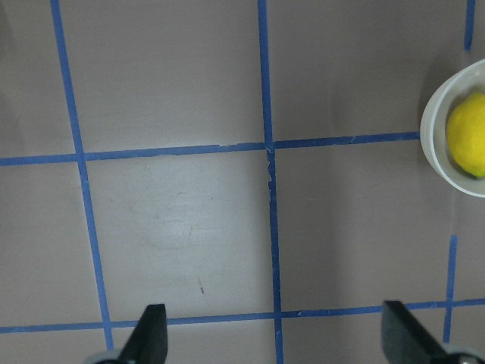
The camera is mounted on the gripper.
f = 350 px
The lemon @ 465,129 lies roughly 350 mm from the fingertips.
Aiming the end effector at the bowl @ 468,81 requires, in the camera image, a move up.
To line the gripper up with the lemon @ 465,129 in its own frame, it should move 233 mm to the right and 91 mm up.
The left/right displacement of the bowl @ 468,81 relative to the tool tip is 257 mm to the right.
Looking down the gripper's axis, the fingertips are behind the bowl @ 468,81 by 284 mm.
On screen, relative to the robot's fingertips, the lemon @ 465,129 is higher.
